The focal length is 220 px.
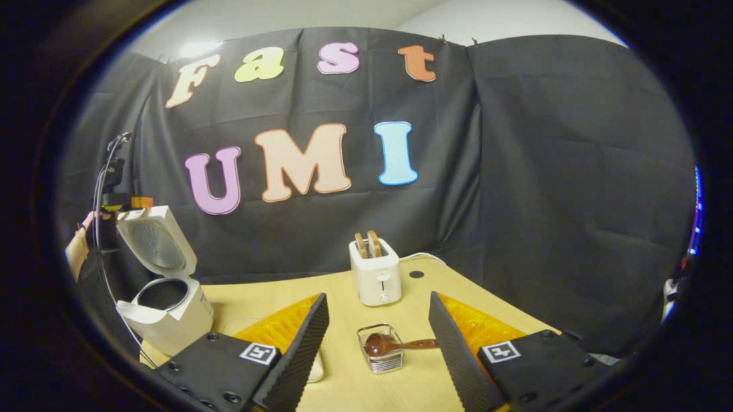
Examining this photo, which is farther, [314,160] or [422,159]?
[422,159]

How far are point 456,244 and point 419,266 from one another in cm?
29.3

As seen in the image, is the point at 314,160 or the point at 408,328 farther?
the point at 314,160

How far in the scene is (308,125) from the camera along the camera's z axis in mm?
754

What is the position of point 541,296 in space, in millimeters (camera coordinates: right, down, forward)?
(787, 464, 637)

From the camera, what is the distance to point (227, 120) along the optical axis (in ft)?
2.11

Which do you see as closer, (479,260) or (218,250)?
(218,250)

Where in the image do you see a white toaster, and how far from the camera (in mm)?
(376,272), 515 mm

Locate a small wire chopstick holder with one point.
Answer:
(381,360)

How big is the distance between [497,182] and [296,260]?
1.00 meters

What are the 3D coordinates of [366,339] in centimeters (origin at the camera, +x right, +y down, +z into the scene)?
(-0.6, 30.6, 35.4)

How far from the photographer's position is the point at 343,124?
795 mm

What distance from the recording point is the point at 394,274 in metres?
0.53

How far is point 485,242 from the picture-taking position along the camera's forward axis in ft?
3.12

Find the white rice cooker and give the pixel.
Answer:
(166,312)

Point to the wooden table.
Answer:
(368,398)

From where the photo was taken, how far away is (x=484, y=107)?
34.80 inches

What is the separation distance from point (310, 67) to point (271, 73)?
0.17 metres

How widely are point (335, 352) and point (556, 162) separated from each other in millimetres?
1062

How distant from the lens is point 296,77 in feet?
2.30

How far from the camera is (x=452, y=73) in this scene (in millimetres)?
871
